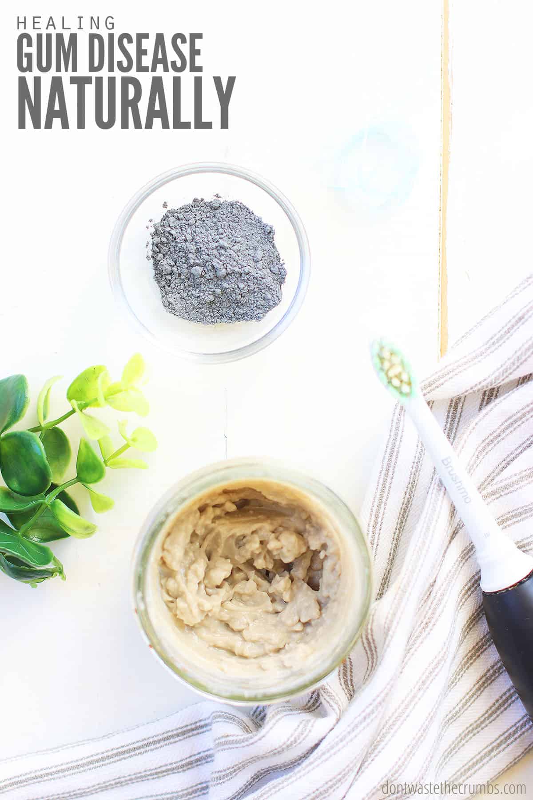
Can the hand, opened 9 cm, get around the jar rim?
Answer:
yes
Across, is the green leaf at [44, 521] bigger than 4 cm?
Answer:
no
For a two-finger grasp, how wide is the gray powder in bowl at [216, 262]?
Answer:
4 cm
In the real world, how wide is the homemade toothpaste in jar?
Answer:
7 cm
